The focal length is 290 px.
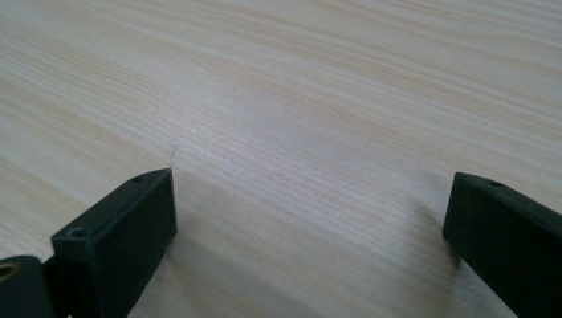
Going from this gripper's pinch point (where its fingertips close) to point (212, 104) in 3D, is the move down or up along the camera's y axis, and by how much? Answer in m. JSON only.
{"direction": "up", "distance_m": 0.030}

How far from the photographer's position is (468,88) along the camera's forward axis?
0.127 metres

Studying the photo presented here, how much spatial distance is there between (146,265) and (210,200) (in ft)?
0.118

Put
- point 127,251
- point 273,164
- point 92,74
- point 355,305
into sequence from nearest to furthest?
point 127,251, point 355,305, point 273,164, point 92,74

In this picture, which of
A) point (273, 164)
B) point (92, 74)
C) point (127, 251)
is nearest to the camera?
point (127, 251)

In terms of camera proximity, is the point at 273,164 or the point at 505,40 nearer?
the point at 273,164

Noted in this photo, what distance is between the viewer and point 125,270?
2.42 inches

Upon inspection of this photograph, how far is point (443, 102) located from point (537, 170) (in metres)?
0.042

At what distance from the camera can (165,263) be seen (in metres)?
0.094

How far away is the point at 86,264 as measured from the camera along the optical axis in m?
0.052

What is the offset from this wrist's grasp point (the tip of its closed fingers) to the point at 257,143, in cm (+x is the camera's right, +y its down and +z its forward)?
(-1.8, -1.2, 0.2)

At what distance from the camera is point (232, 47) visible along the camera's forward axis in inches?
5.48

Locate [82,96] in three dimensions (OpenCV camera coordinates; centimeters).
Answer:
(-8.7, -2.8, 12.6)

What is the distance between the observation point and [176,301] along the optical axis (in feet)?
0.291

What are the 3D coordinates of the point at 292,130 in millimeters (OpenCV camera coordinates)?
(5, -11, 117)

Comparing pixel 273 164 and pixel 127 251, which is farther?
pixel 273 164

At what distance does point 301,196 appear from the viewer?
0.104 m

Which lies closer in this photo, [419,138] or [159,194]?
[159,194]

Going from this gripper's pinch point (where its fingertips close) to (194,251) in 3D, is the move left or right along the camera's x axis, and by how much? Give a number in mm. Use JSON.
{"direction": "left", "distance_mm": 38}

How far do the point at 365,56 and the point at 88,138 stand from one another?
126 mm

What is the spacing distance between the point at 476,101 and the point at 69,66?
0.184m

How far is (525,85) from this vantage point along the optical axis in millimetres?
127

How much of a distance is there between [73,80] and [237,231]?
0.105 meters

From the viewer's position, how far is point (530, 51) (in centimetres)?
13.7

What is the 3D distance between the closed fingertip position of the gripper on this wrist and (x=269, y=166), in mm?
14

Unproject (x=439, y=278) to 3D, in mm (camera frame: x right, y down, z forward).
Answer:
(51, 39, 92)

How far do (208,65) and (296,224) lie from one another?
0.275ft
